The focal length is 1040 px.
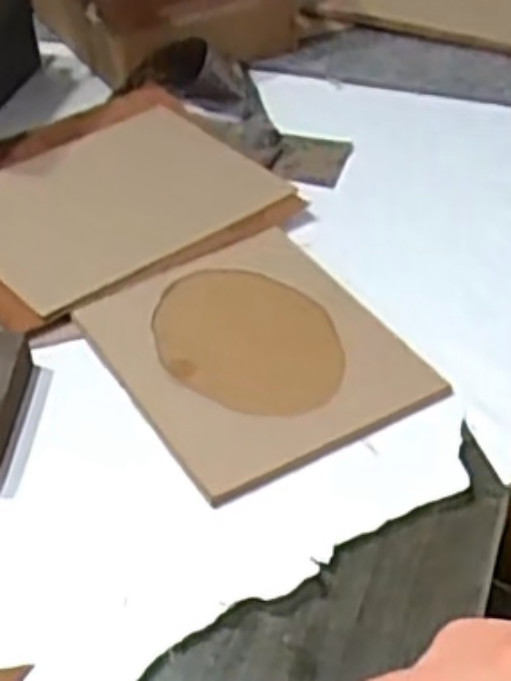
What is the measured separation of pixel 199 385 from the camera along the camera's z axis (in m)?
0.574

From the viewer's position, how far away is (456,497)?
0.513 metres

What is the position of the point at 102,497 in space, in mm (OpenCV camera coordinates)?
(-77, 79, 521)

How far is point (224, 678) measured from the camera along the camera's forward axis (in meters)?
0.447

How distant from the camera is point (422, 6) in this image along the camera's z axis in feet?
3.330

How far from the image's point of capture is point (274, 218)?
0.703m

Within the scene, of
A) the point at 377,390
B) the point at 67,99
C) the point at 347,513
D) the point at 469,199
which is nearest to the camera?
the point at 347,513

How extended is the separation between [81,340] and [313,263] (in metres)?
0.156

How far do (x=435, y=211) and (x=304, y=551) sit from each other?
30.9 centimetres

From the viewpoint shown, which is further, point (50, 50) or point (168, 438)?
point (50, 50)

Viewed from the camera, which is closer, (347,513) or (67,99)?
(347,513)

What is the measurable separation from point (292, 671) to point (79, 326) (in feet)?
0.849

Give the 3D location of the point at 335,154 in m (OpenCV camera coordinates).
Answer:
(0.059, -0.138, 0.770)

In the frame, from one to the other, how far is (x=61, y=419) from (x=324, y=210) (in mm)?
254

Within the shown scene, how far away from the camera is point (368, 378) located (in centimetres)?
57.3

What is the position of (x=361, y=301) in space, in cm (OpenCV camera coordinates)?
(6.5, -2.4, 63.6)

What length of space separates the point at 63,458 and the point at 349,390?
0.519 feet

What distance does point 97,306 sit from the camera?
62.3 centimetres

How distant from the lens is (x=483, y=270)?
25.95 inches

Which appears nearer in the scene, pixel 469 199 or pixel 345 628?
pixel 345 628

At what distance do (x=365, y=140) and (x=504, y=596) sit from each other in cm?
36.3

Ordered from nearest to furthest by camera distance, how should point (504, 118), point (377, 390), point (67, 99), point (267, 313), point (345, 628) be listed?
point (345, 628), point (377, 390), point (267, 313), point (504, 118), point (67, 99)

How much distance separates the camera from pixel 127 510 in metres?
0.515
